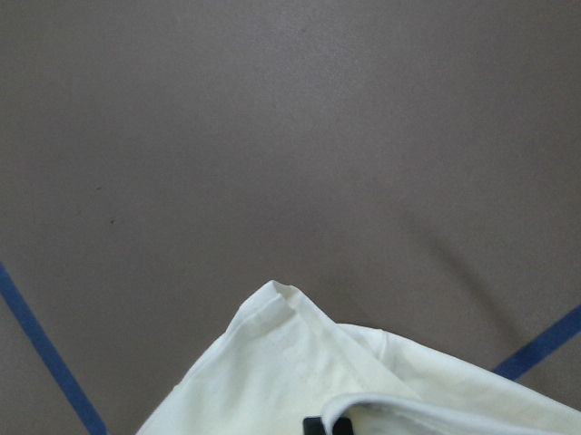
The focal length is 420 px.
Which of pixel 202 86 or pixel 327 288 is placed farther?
pixel 202 86

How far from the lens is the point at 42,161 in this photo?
0.252 meters

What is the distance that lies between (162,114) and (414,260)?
0.533 ft

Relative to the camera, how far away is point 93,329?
9.30 inches

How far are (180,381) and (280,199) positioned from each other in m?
0.112

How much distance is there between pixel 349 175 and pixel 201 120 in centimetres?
9.0

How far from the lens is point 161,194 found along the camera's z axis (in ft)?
0.782

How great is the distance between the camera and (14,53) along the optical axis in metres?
0.262

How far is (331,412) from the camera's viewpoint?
6.65 inches

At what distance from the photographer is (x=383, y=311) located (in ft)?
0.698

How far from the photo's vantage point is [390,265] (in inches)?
8.47

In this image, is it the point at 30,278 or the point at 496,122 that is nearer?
the point at 496,122

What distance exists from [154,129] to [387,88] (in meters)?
0.133

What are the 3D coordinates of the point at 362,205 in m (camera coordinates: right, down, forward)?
(0.037, -0.006, 0.220)

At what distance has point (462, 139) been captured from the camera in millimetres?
216

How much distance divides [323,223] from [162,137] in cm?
10.5

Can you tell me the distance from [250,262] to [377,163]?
0.282 ft

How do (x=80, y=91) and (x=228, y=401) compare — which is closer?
(x=228, y=401)

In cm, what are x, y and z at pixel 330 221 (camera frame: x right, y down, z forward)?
(2.1, 0.3, 22.2)

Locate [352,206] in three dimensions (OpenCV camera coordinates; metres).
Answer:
(0.032, -0.005, 0.221)

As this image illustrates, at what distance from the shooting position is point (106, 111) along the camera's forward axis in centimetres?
24.8
